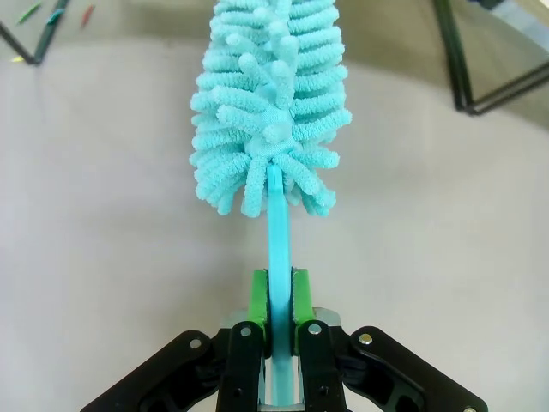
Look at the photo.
Q: Which has the larger depth value, the point at <347, 208> or the fluffy turquoise duster at <270, 95>?
A: the point at <347, 208>
Q: Please determine whether the point at <161, 314> is closer to the camera than the point at <310, 19>.
A: nope
Q: Tell me the distance from the camera to the point at <190, 262>.
A: roughly 209 mm
Q: How far is the point at <440, 156> from me, looking through this camera?
A: roughly 247 mm
Q: Range to the point at <259, 173>?
A: roughly 122 mm
